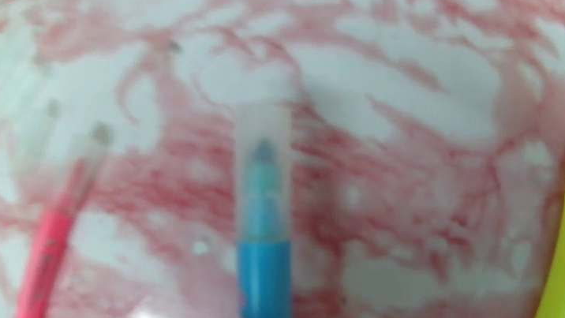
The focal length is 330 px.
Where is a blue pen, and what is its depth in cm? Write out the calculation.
Location: (263, 125)
Opposite edges: (238, 275), (290, 275)
Span in the image = 290 - 238 = 52 px
Actual span ≈ 1.3 cm
Distance = focal length · actual span / span in the image = 330 · 1.3 / 52 = 8.2 cm
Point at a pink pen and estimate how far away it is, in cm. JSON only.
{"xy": [59, 215], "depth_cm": 12.5}
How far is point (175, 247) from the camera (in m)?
0.12
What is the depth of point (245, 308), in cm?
8.2
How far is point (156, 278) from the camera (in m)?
0.12
